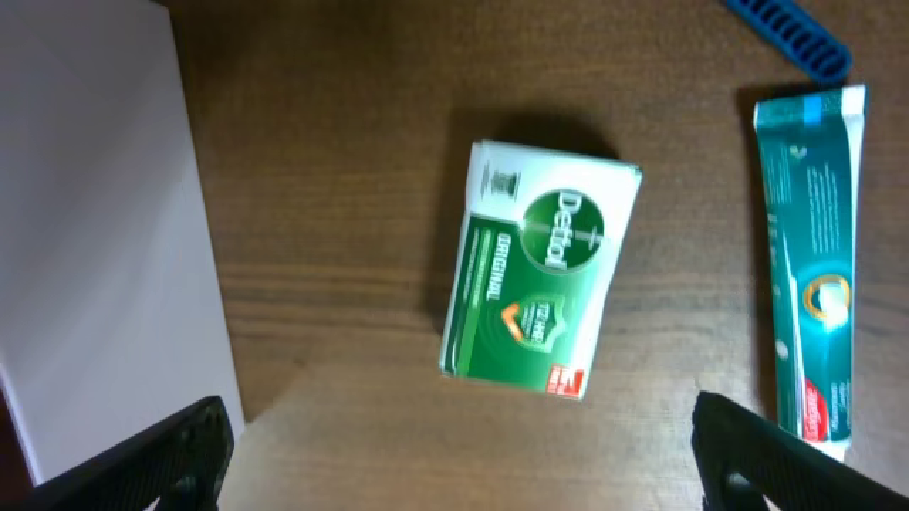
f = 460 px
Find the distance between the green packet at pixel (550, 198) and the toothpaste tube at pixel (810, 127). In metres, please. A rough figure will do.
0.09 metres

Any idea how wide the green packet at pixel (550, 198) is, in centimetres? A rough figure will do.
5 centimetres

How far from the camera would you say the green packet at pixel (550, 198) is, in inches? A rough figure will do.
6 inches

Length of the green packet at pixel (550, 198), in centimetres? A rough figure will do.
9 centimetres

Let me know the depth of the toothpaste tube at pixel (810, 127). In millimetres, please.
154 millimetres

